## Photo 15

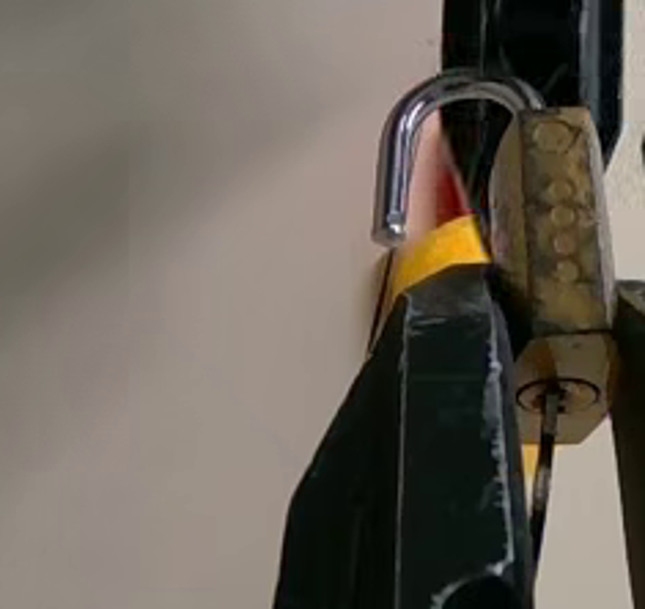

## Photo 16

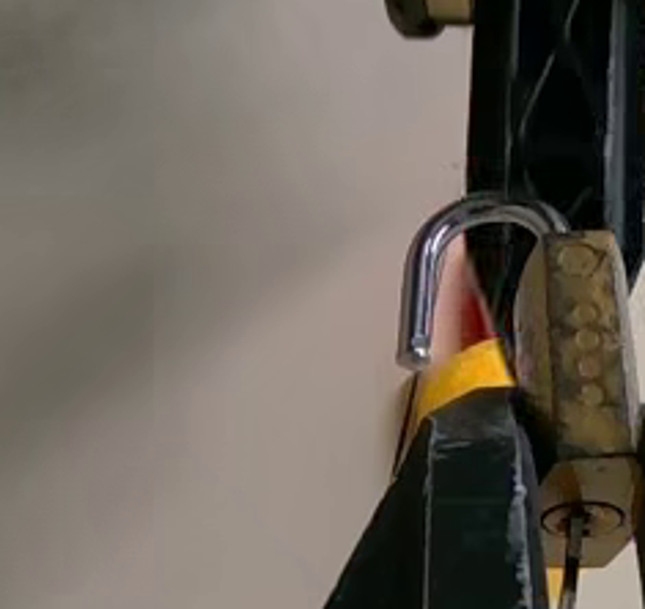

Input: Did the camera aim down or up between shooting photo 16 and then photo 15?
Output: Down.
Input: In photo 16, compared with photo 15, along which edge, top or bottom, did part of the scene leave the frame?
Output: Bottom.
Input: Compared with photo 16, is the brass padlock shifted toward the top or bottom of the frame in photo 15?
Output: Top.
